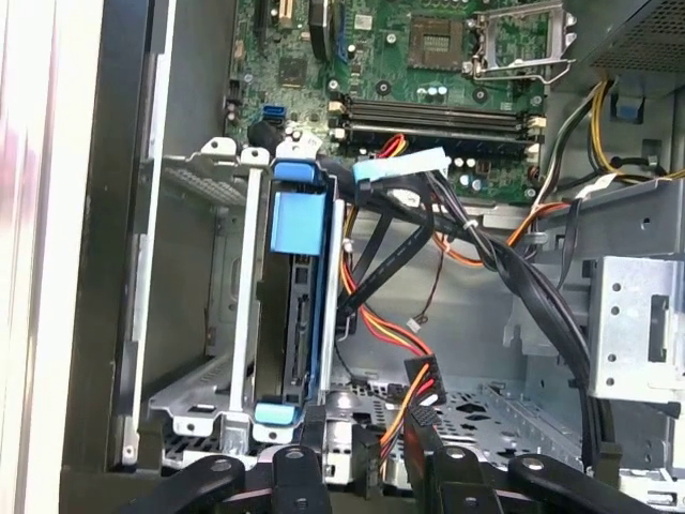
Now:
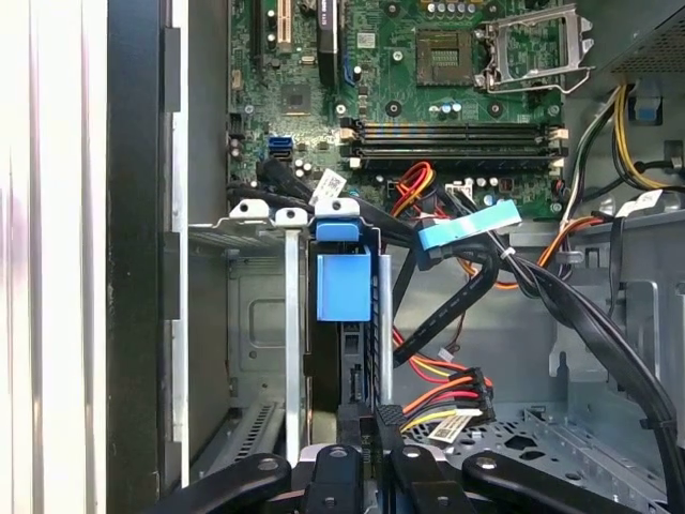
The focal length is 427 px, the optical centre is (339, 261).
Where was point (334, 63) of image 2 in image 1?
[325, 37]
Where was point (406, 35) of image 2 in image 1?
[401, 20]
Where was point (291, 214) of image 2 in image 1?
[255, 154]
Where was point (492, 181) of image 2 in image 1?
[470, 162]
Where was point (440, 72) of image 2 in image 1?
[430, 56]
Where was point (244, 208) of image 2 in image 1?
[214, 145]
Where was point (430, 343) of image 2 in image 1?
[400, 312]
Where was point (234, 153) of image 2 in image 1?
[230, 117]
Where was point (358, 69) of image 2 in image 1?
[352, 47]
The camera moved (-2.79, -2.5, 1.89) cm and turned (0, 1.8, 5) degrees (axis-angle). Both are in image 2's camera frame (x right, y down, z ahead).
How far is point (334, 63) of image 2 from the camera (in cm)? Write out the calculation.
Match in image 1: (325, 37)
Lens distortion: small
Corrected for the turn = (325, 37) rotated by (0, -1.8, -5) degrees = (292, 39)
Shift in x = 292 - 334 = -42 px
Pixels from centre = 292 - 339 = -47 px
Depth = (focal length * move right - pixels from centre * move ahead) / shift = (427 * (-2.79) - (-47) * 1.89) / (-42) = (-1191.33 - (-88.83)) / (-42) = -1102.5 / (-42) = 26.2 cm
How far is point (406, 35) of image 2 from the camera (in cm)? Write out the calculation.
Match in image 1: (401, 20)
Lens distortion: small
Corrected for the turn = (401, 20) rotated by (0, -1.8, -5) degrees = (366, 17)
Shift in x = 366 - 406 = -40 px
Pixels from centre = 366 - 339 = 27 px
Depth = (focal length * move right - pixels from centre * move ahead) / shift = (427 * (-2.79) - 27 * 1.89) / (-40) = (-1191.33 - 51.03) / (-40) = -1242.36 / (-40) = 31.1 cm
